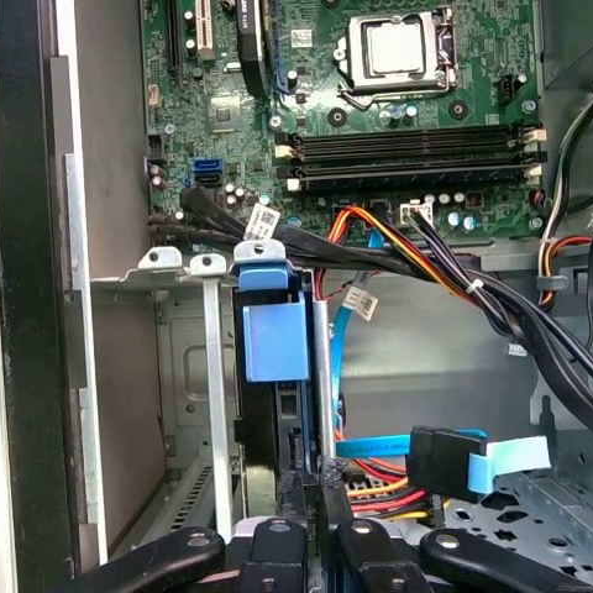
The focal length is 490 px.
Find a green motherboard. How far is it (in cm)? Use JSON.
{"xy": [205, 116], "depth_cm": 30.7}
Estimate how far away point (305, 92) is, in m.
0.305
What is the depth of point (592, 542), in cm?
21.4
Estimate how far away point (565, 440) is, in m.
0.295
